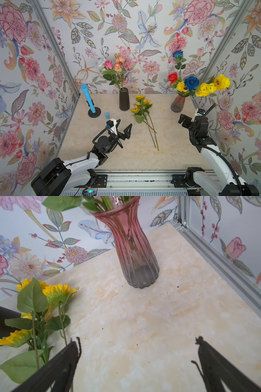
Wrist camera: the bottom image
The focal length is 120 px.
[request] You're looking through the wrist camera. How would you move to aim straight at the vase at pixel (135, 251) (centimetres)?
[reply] 0.8 centimetres left; 2.2 centimetres up.
